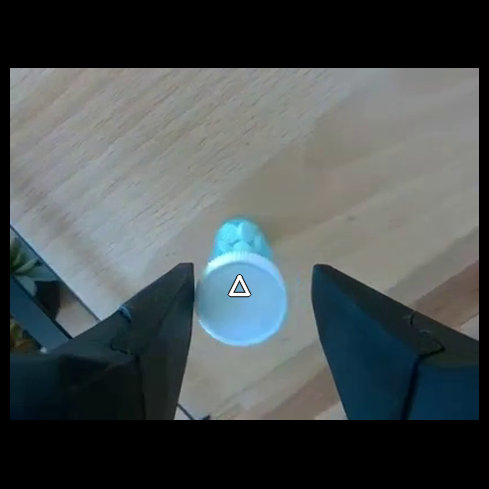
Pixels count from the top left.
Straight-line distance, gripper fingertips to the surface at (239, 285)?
1.3 centimeters.
